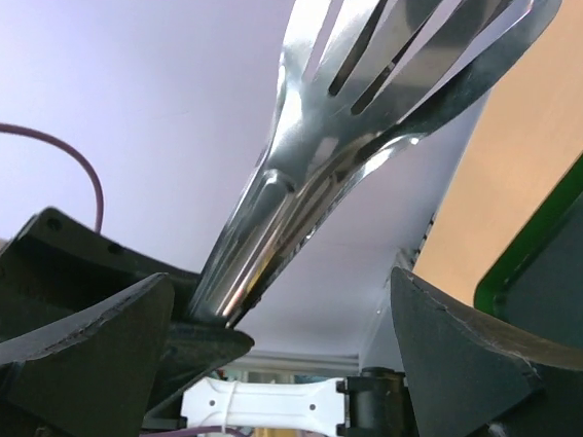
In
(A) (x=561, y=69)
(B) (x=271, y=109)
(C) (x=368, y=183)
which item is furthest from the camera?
(C) (x=368, y=183)

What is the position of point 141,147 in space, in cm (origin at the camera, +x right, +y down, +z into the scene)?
(-21.3, -10.1, 57.9)

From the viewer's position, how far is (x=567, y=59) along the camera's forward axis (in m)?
0.39

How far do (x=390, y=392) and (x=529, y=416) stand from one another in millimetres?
425

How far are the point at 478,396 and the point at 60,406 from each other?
0.08 meters

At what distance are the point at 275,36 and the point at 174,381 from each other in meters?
0.44

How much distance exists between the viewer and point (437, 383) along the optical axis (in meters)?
0.10

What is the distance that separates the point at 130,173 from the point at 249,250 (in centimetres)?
49.1

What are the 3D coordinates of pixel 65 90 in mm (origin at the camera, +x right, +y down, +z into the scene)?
(-291, -164, 524)

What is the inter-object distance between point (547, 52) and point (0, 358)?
50.6 cm

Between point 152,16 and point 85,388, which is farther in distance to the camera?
point 152,16

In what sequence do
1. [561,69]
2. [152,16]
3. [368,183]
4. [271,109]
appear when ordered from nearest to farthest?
[561,69]
[152,16]
[271,109]
[368,183]

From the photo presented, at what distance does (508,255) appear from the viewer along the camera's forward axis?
16.22 inches

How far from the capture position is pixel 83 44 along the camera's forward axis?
19.50 inches

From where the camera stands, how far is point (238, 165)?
2.000 ft

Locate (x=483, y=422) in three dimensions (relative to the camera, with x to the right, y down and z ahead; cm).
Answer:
(3.6, 3.8, 7.4)

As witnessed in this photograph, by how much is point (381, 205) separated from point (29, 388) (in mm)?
625

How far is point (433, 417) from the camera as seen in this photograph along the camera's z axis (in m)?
0.10

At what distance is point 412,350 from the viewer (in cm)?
11.9

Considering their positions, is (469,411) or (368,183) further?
(368,183)

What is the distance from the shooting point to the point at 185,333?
184 millimetres

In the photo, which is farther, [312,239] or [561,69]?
[312,239]

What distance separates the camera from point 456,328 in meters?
0.09
